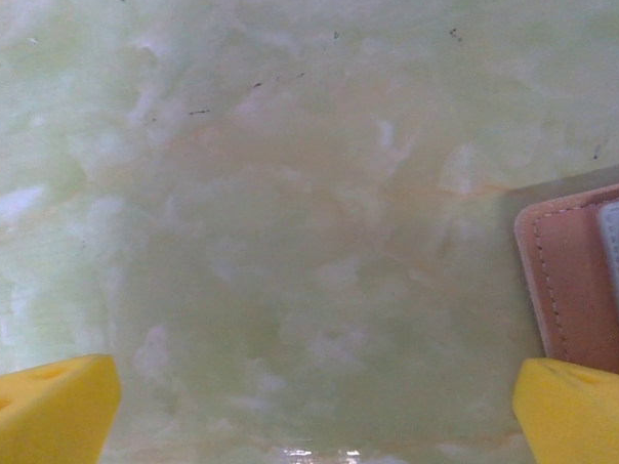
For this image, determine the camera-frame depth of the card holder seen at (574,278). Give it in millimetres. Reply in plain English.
In this image, the depth of the card holder seen at (574,278) is roughly 91 millimetres.
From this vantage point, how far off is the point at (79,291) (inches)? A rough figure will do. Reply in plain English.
The point at (79,291) lies at roughly 4 inches from the camera.
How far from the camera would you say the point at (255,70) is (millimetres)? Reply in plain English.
The z-distance from the camera to the point at (255,70) is 104 millimetres.
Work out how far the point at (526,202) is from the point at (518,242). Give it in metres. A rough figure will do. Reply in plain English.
The segment joining the point at (526,202) and the point at (518,242) has a length of 0.01 metres.
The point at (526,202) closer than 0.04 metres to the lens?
No
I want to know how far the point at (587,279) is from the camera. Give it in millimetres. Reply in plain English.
The point at (587,279) has a depth from the camera of 91 millimetres.
